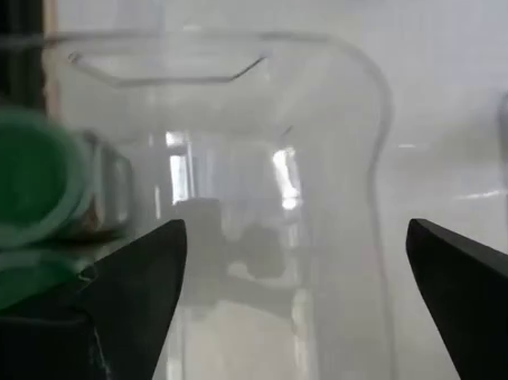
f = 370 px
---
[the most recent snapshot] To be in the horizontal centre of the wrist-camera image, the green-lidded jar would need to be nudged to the right.
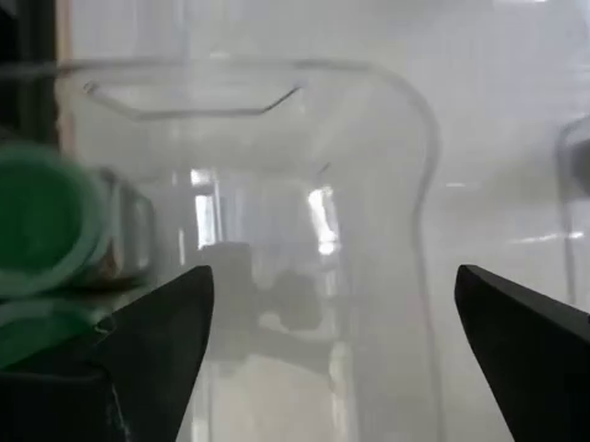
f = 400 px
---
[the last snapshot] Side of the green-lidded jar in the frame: left.
